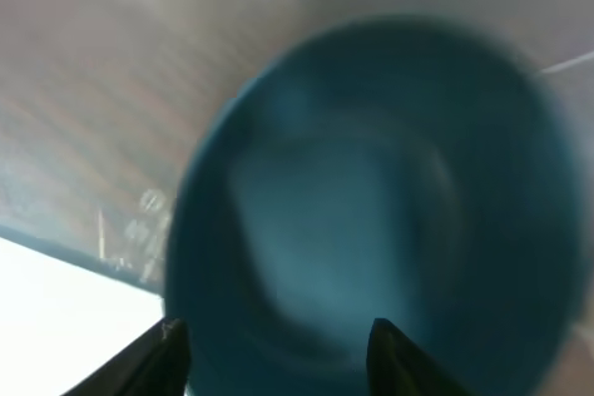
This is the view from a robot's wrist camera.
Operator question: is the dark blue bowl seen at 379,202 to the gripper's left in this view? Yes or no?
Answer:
no
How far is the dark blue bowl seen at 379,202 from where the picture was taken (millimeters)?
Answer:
Its depth is about 195 mm.
